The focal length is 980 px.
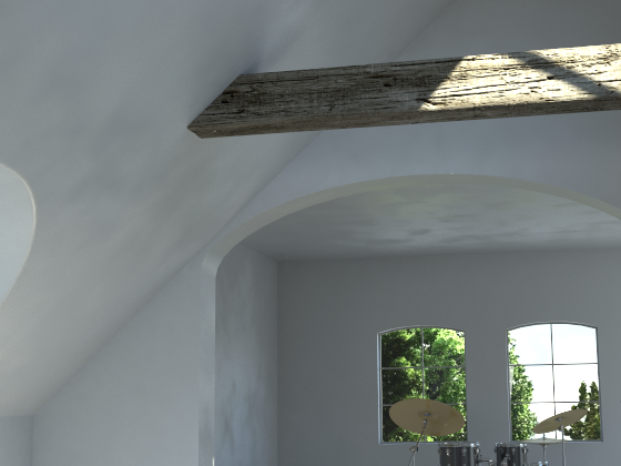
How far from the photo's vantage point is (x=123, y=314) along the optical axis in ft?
18.6

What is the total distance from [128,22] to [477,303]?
24.2 ft

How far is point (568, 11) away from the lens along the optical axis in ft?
17.9

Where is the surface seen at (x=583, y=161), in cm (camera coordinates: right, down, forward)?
(149, -39, 531)

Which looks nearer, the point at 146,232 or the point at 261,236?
the point at 146,232

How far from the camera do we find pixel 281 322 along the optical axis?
10934 mm

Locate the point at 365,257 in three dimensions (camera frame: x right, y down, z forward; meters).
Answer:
(0.60, 0.27, 10.78)

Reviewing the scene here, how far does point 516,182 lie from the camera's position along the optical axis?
5.48 metres

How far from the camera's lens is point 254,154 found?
529cm

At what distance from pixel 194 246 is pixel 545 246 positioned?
17.8 ft

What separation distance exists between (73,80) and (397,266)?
734cm

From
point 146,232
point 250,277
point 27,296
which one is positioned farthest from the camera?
point 250,277

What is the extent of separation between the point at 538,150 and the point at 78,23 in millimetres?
2833

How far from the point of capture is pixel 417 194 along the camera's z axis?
7597 millimetres

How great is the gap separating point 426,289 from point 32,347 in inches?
239

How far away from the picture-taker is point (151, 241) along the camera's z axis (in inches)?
204

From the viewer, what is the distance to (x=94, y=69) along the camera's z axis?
3712mm

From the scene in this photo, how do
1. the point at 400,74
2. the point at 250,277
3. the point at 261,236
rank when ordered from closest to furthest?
the point at 400,74, the point at 261,236, the point at 250,277

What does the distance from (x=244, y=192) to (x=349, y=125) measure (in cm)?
123

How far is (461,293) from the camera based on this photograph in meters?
10.5

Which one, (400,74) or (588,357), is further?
(588,357)

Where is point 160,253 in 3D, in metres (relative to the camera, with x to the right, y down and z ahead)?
(-0.81, 0.11, 5.39)

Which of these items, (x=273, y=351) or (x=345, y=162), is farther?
(x=273, y=351)
